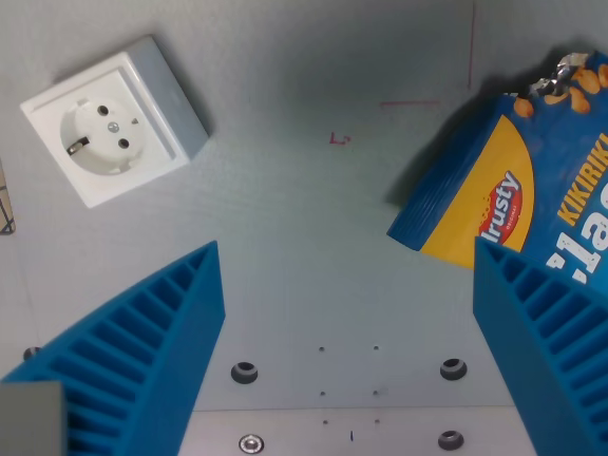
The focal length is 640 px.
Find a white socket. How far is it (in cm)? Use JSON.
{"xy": [118, 126], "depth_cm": 33.9}
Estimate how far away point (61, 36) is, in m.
0.34
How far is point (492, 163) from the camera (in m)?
0.35
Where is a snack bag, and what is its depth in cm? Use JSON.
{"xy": [559, 175], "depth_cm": 36.4}
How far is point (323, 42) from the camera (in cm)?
35.0
